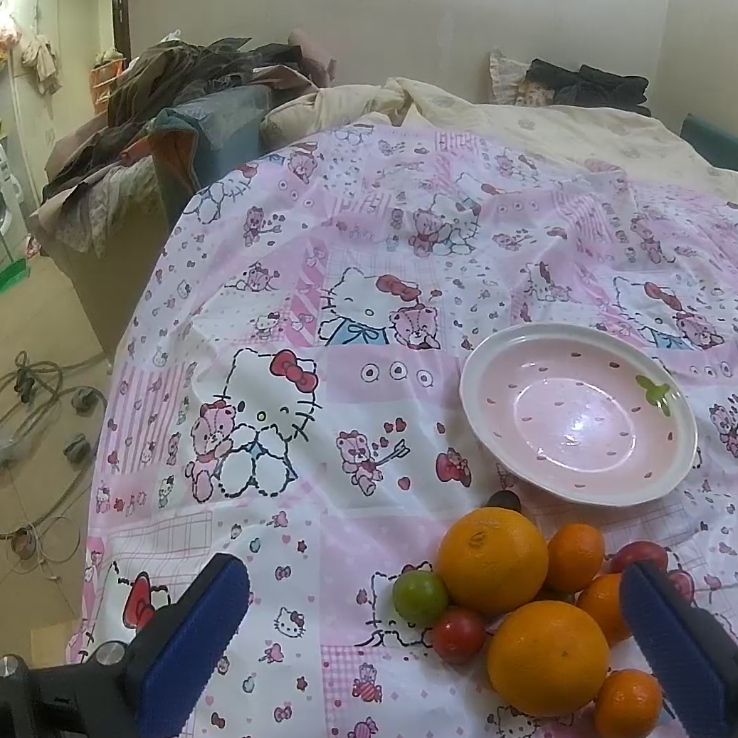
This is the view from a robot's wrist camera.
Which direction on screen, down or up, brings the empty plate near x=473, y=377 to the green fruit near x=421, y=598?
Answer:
down
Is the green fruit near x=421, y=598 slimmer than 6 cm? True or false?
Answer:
true
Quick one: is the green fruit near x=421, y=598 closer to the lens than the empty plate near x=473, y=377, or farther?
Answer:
closer
